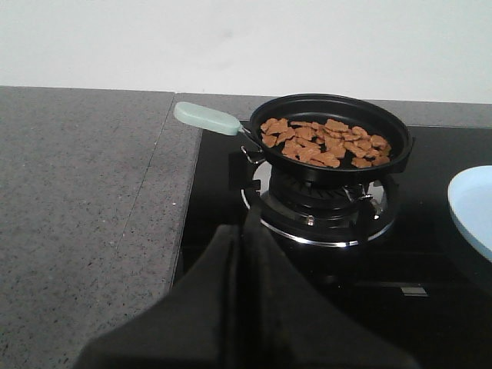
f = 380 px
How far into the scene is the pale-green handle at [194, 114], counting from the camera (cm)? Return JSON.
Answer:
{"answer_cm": 34.8}
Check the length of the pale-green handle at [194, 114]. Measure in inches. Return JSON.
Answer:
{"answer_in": 2.5}
